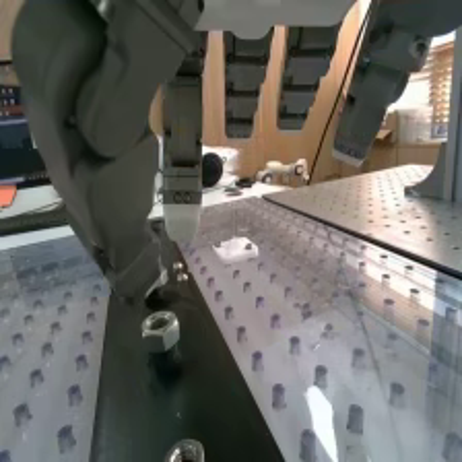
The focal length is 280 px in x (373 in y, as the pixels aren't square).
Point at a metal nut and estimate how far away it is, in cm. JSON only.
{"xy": [161, 328], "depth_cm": 15.6}
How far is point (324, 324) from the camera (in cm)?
17.9
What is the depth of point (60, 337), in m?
0.199
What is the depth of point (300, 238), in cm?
31.7
